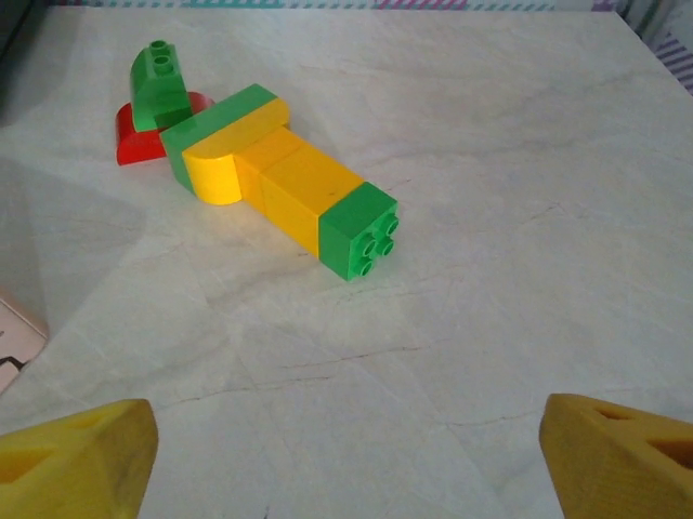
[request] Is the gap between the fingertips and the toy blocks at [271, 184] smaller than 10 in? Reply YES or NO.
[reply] YES
